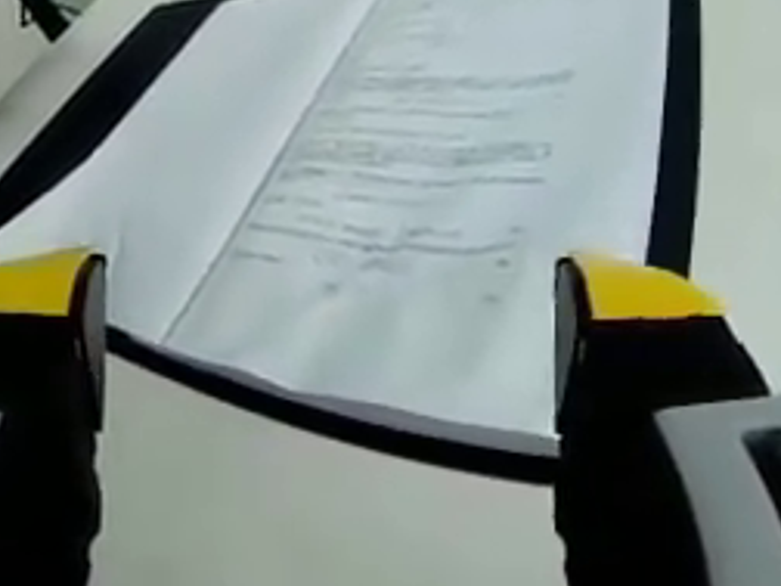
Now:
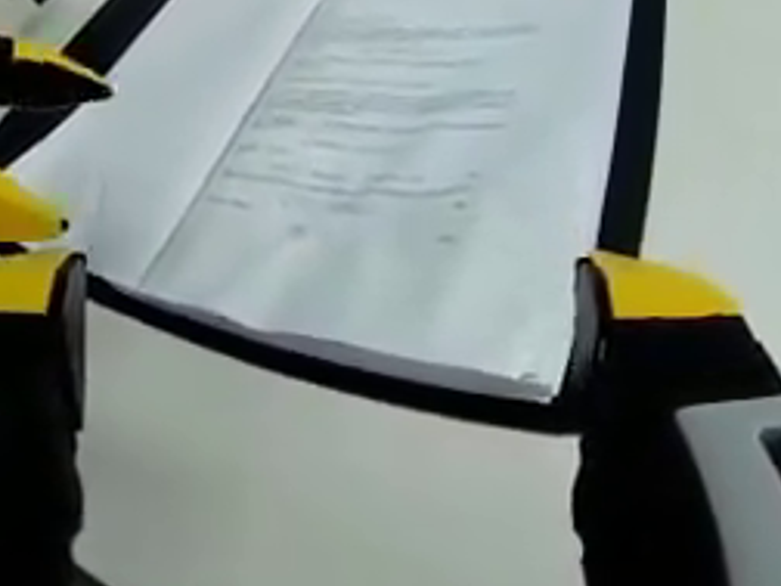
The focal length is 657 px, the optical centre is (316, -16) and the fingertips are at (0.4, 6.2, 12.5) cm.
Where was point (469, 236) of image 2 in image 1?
[513, 295]
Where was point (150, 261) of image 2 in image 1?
[175, 317]
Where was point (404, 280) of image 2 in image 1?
[444, 340]
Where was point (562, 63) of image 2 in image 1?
[600, 114]
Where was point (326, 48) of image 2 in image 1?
[354, 97]
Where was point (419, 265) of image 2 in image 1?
[461, 325]
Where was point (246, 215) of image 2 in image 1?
[276, 270]
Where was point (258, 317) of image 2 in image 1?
[291, 377]
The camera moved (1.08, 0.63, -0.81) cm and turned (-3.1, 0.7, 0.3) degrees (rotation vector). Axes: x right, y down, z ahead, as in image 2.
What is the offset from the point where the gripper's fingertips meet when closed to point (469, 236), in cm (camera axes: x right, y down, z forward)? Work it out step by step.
Match in image 1: (513, 295)
Lens distortion: too large to triangulate
Depth ≈ 21.3 cm
Right of the camera ≈ 5.3 cm
Down from the camera ≈ 8.8 cm
From the fingertips = (right, down, depth) - fingertips = (5.3, 8.8, 21.3) - (0.4, 6.2, 12.5) = (4.9, 2.6, 8.8) cm
Between the fingers? no
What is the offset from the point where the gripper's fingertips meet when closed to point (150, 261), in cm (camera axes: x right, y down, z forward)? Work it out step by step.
Match in image 1: (175, 317)
Lens distortion: noticeable, but triangulation still works here
With the camera's turn undone = (175, 317) rotated by (3.1, -0.7, -0.3) degrees = (172, 275)
Disparity in x = 172 - 150 = 22 px
Pixels from centre = 172 - 316 = -144 px
Depth = (focal length × move right - pixels from centre × move ahead) / disparity = (657 × 1.08 - (-144) × (-0.81)) / 22 = (709.56 - 116.64) / 22 = 592.92 / 22 = 27.0 cm
Right of the camera ≈ -7.5 cm
Down from the camera ≈ 12.5 cm
From the fingertips = (right, down, depth) - fingertips = (-7.5, 12.5, 27.0) - (0.4, 6.2, 12.5) = (-7.9, 6.3, 14.5) cm
Between the fingers? no
